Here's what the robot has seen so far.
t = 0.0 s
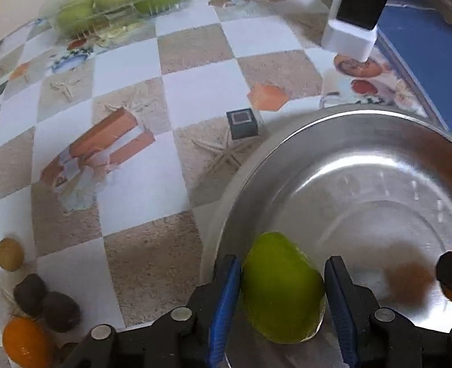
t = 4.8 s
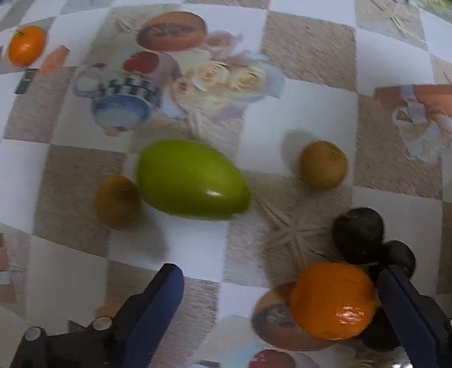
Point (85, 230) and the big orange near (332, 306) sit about fourteen centimetres from each other.
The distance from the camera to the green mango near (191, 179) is twelve centimetres.
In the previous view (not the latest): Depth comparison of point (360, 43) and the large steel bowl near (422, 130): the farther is point (360, 43).
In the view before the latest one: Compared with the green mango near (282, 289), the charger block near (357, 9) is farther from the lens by eight centimetres.
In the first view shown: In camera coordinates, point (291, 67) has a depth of twenty-two centimetres.
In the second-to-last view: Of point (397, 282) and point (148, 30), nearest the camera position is point (397, 282).
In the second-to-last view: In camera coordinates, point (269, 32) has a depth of twenty-four centimetres.
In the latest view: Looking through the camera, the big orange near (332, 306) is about ten centimetres away.
